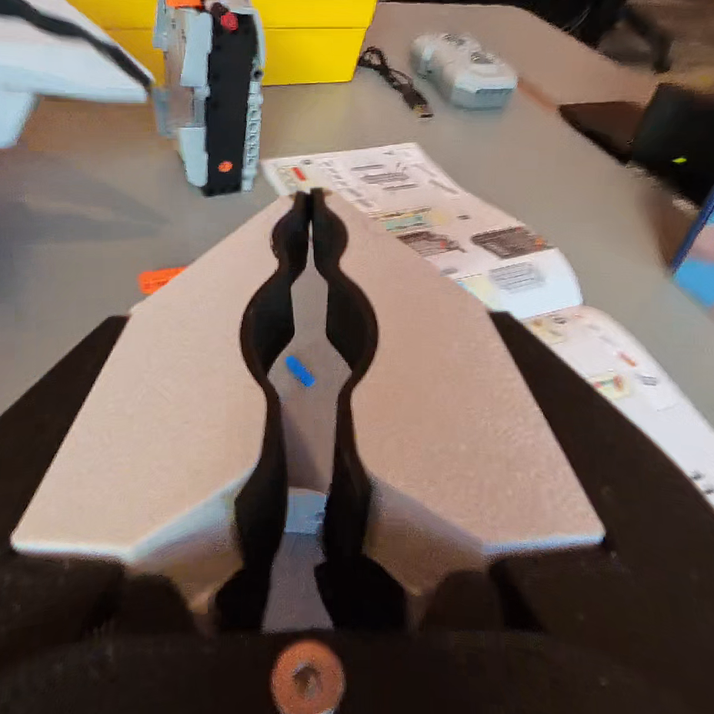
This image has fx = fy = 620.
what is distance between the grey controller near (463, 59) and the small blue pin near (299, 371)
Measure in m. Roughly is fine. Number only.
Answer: 0.36
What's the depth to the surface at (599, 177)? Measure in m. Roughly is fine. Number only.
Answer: 0.47
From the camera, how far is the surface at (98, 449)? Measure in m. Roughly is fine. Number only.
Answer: 0.08
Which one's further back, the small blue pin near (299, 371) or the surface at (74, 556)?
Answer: small blue pin near (299, 371)
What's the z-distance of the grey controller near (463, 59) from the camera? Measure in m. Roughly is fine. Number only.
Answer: 0.50
